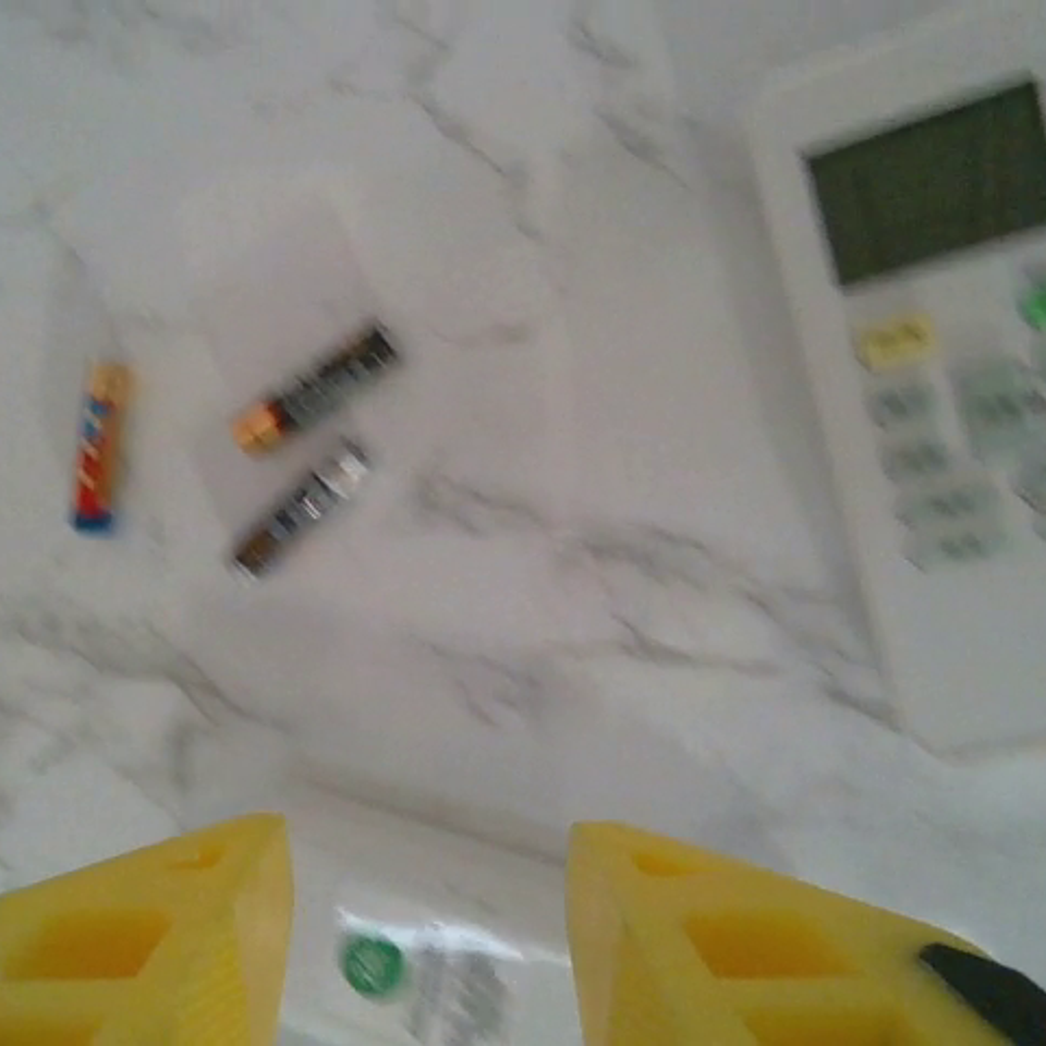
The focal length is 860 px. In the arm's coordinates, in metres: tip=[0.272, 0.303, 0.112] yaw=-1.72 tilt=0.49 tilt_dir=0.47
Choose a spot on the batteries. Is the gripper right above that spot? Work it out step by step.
Batteries: pixel (319, 386)
Going straight down, the gripper lands at: (568, 679)
Offset right in the picture ≈ -0.054 m
Offset up in the picture ≈ 0.065 m
Picture right, in the arm's axes = (cos(yaw), sin(yaw)) = (cos(-1.72), sin(-1.72)) = (-0.149, -0.989)
Picture up, in the arm's axes = (-sin(yaw), cos(yaw)) = (0.989, -0.149)
Move = offset right × picture right + offset up × picture up = -0.054 × (-0.149, -0.989) + 0.065 × (0.989, -0.149) = (0.072, 0.044) m
Goal = tip + move = (0.272, 0.303) + (0.072, 0.044) = (0.344, 0.347) m
Length of the move = √(0.072² + 0.044²) = 0.084 m
Lined up (within 0.02 m)? 0.084 ≥ 0.02, so no
